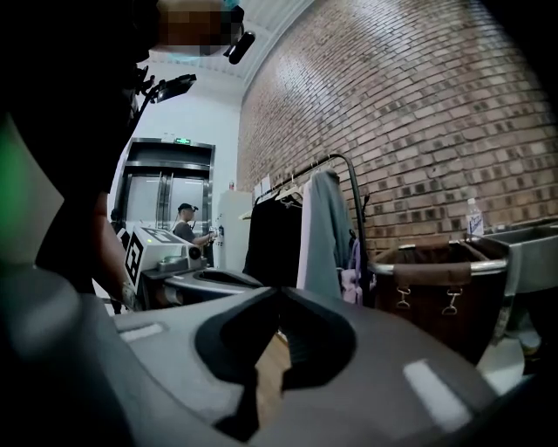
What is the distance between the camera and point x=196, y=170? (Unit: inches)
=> 95.3 inches
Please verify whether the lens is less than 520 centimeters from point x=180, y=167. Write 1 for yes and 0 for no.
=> 1
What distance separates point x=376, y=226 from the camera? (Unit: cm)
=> 61.3 centimeters
